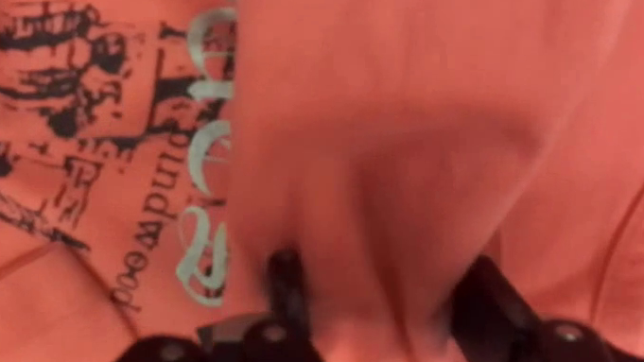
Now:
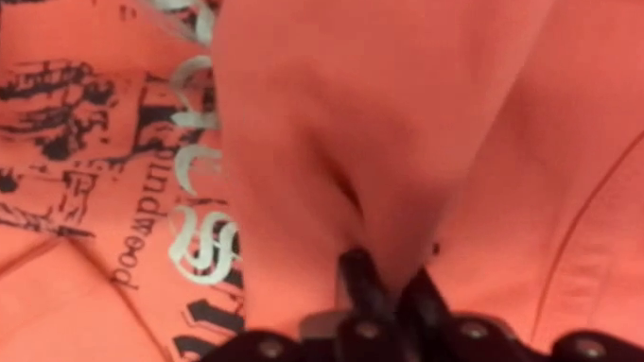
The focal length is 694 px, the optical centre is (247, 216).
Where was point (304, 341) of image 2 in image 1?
on the gripper
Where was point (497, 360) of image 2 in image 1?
on the gripper
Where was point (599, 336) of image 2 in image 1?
on the gripper
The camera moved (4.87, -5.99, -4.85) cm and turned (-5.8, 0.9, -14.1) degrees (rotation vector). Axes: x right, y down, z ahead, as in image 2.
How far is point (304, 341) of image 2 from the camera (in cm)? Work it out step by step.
Same point in image 1: it moves with the camera, so can't triangulate
Depth ~ 13.3 cm
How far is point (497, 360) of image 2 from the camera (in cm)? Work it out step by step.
Same point in image 1: it moves with the camera, so can't triangulate
Depth ~ 11.7 cm
